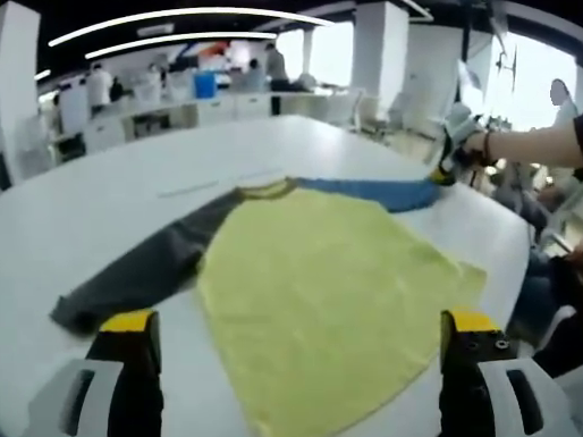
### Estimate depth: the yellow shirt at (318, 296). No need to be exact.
27 cm.

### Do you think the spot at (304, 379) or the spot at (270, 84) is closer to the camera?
The spot at (304, 379).

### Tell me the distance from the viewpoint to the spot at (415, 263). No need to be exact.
32 cm.

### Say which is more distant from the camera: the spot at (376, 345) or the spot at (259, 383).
The spot at (376, 345).

